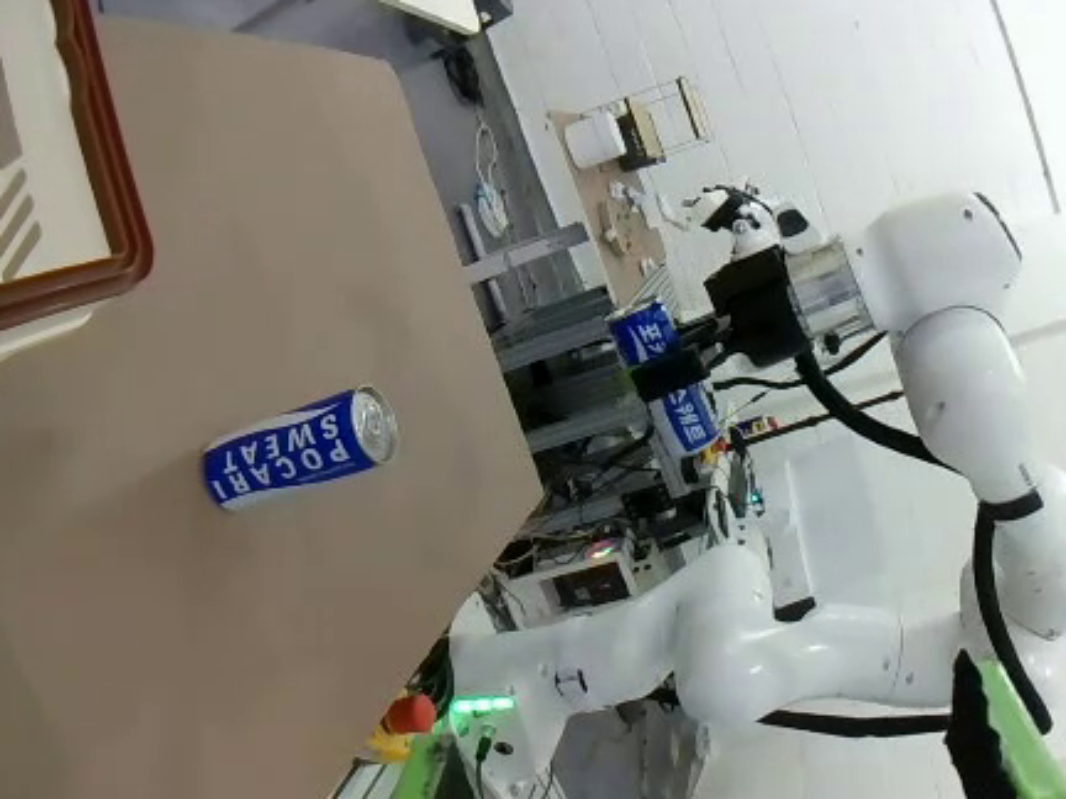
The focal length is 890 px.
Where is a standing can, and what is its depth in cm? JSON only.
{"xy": [299, 452], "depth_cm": 53.6}
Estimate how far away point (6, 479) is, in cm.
39.0
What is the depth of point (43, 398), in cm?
42.7
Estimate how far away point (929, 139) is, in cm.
386.3
